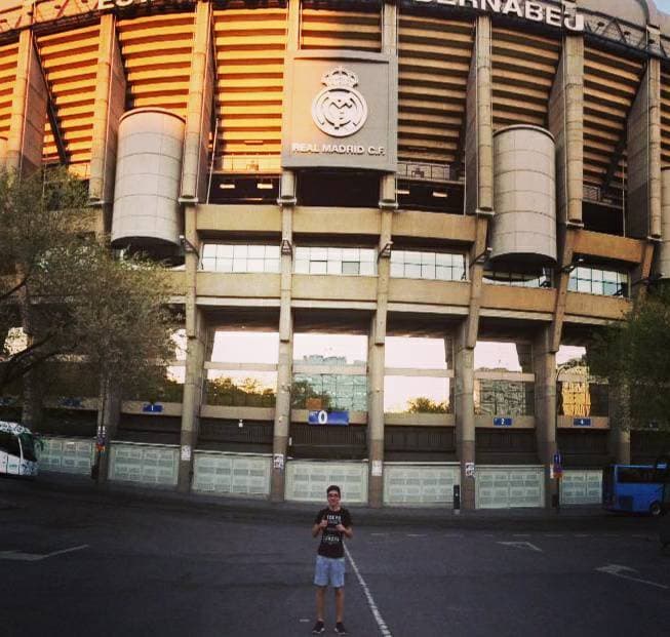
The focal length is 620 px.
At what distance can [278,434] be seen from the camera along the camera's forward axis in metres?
33.8

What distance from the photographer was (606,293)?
39.6 m

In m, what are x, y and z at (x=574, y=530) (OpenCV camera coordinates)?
(9.53, 8.47, 24.84)

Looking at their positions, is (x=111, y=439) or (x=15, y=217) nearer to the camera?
(x=15, y=217)

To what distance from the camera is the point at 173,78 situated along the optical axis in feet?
123

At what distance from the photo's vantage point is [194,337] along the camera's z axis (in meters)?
35.2

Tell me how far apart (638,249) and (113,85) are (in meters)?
32.9

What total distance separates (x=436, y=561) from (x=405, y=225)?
2252 centimetres

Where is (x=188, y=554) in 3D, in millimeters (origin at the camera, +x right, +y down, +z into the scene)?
(-3514, 5652, 14922)

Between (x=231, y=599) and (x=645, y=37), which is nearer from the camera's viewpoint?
(x=231, y=599)

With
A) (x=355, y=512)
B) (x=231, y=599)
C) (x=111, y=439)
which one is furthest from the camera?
(x=111, y=439)

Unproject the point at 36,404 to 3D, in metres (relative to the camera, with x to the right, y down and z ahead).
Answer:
(-12.24, 3.53, 25.53)

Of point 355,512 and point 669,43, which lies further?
point 669,43

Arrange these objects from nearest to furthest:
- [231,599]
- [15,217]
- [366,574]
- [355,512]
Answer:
[231,599] < [366,574] < [15,217] < [355,512]

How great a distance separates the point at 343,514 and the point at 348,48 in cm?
3280

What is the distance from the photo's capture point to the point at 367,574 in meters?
13.0

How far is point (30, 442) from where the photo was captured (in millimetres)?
32781

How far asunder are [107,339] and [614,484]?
1067 inches

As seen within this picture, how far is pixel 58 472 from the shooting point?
3847 cm

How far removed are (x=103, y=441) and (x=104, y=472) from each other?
227 cm

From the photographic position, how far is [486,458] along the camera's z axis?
122ft

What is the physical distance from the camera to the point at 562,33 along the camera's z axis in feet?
118

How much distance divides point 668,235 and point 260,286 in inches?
997
